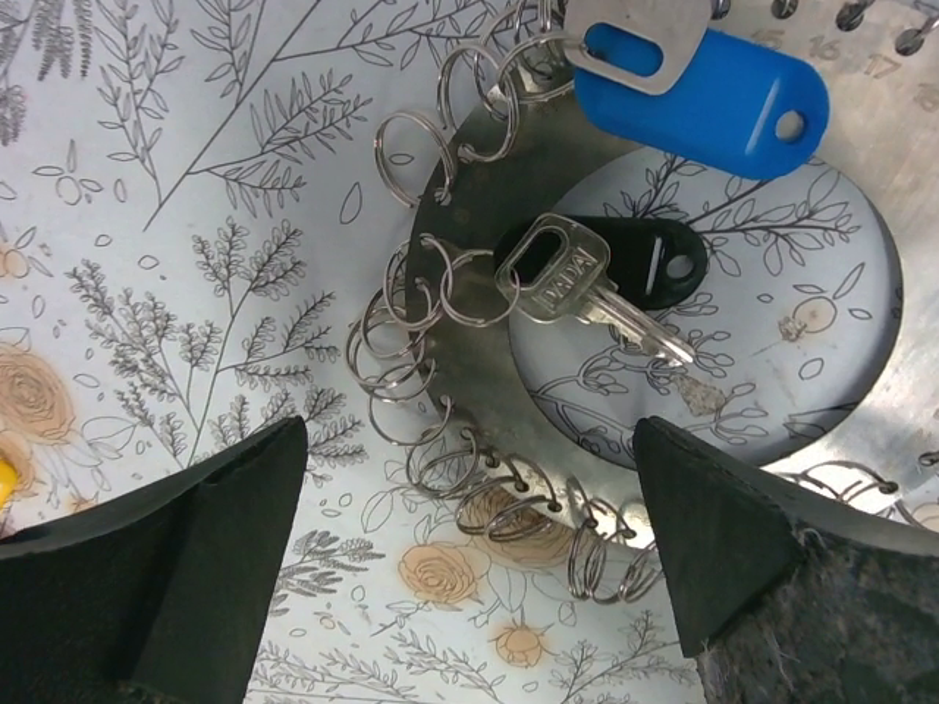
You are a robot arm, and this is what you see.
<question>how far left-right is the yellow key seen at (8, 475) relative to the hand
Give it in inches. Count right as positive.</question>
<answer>-7.1</answer>
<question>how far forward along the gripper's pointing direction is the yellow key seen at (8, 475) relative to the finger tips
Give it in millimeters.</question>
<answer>24</answer>
